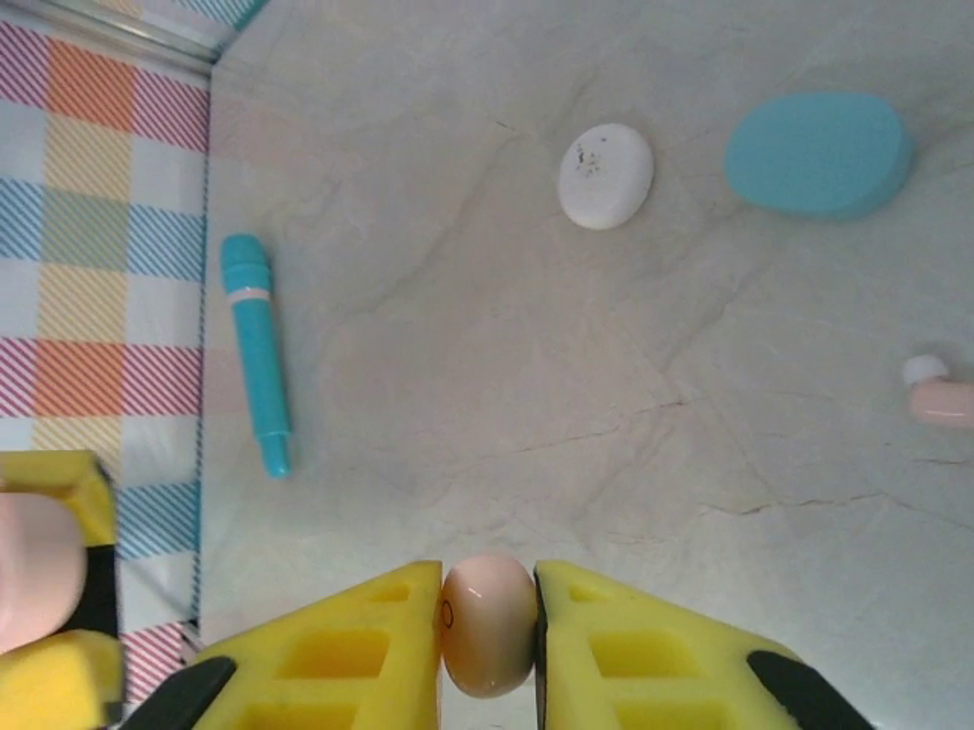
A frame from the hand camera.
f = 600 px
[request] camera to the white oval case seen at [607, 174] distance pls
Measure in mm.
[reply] The depth is 275 mm.
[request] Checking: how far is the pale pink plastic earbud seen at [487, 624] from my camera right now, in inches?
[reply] About 3.2 in from the camera.
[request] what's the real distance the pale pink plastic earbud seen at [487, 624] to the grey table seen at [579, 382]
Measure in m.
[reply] approx 0.234 m
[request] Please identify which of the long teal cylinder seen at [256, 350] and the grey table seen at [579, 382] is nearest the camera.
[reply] That's the grey table.
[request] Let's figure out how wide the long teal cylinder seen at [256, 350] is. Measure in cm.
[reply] 3.4 cm wide.
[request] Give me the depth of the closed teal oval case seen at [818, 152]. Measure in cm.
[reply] About 20.6 cm.
